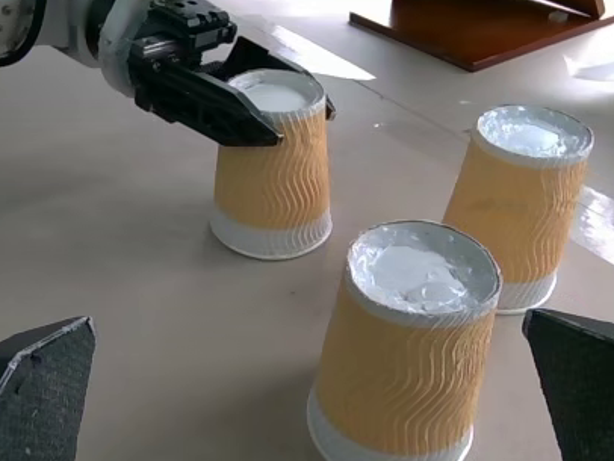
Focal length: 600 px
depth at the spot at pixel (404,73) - 54.8 centimetres
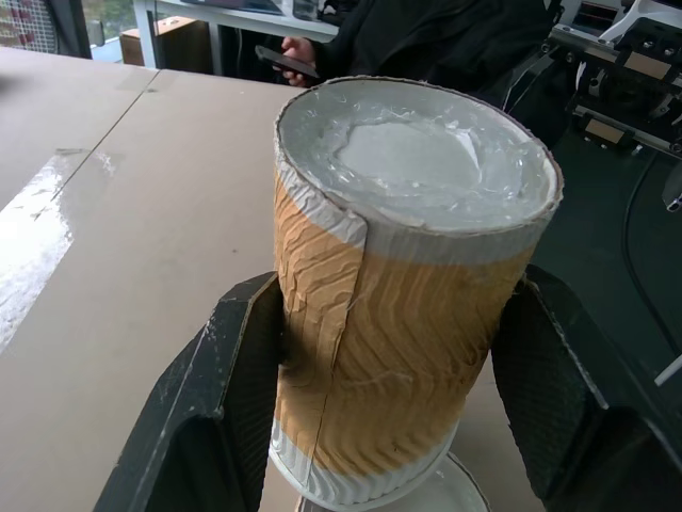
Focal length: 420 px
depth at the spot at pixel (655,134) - 18.9 centimetres
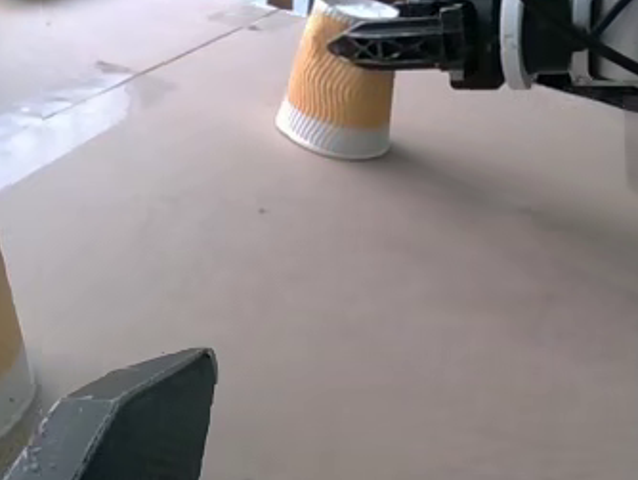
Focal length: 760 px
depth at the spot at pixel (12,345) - 23.9 centimetres
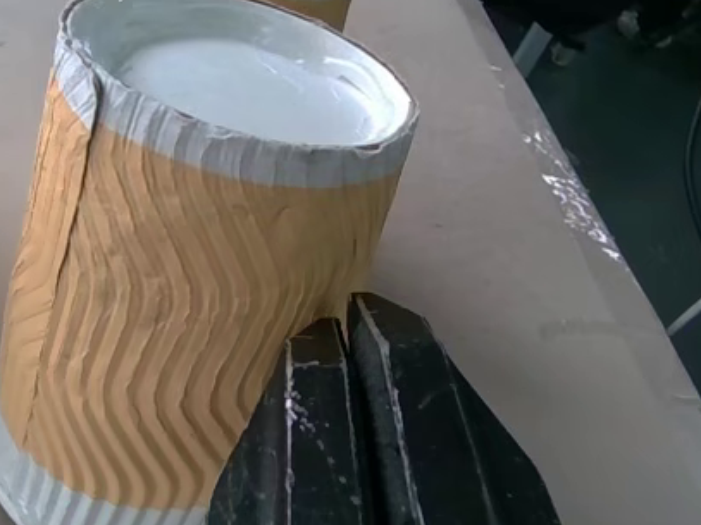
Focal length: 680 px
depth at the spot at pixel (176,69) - 10.3 centimetres
